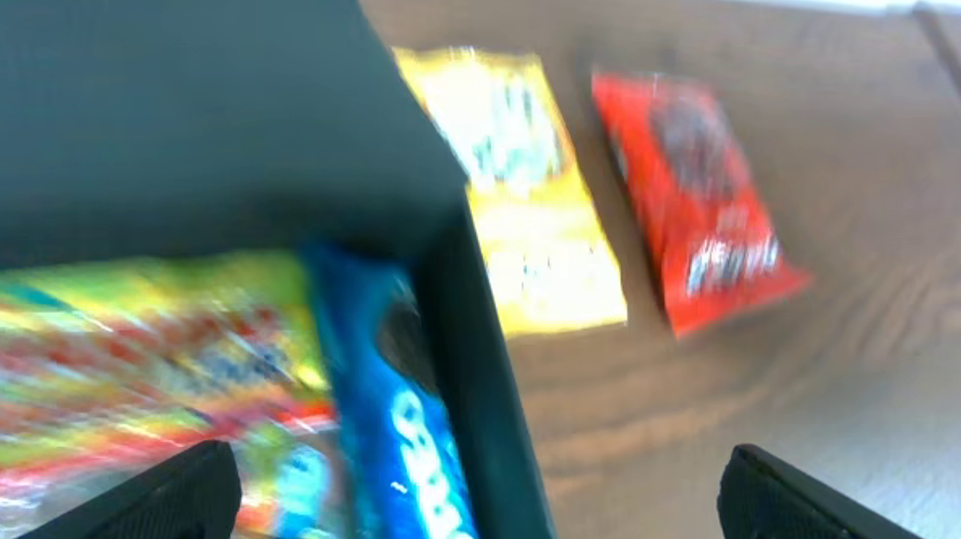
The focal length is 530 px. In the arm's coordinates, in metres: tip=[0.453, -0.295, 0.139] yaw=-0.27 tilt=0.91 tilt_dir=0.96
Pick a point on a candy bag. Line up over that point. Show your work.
Candy bag: pixel (728, 274)
Going straight down, the gripper lands at: (338, 482)
Error right in the image: about 0.228 m
Error up in the image: about 0.126 m
Image right, in the arm's axes = (cos(yaw), sin(yaw)) = (cos(-0.27), sin(-0.27)) = (0.964, -0.267)
Image up, in the arm's axes = (-sin(yaw), cos(yaw)) = (0.267, 0.964)
Move = error right * image right + error up * image up = 0.228 * (0.964, -0.267) + 0.126 * (0.267, 0.964) = (0.253, 0.061) m
New position = tip + move = (0.453, -0.295) + (0.253, 0.061) = (0.706, -0.234) m
Length of the move = sqrt(0.253^2 + 0.061^2) = 0.260 m
Lined up before the move (within 0.02 m)? 0.260 >= 0.02, so no
